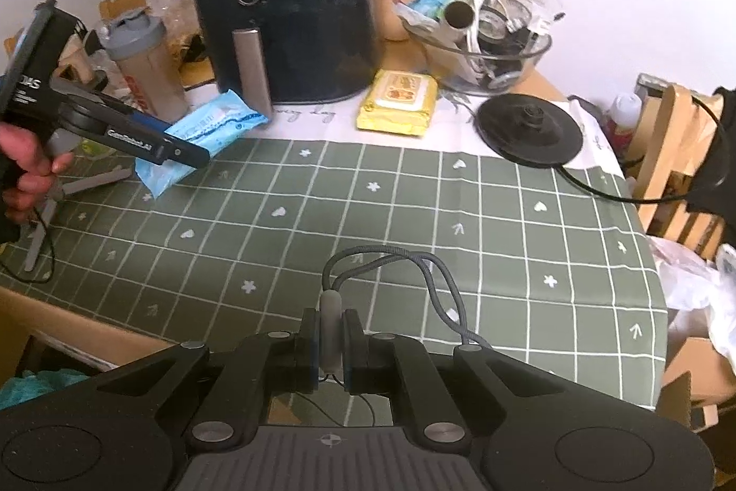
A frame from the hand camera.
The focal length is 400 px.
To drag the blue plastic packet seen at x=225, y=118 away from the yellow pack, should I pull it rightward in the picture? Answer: no
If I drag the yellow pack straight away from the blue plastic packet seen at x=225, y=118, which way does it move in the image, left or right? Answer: right
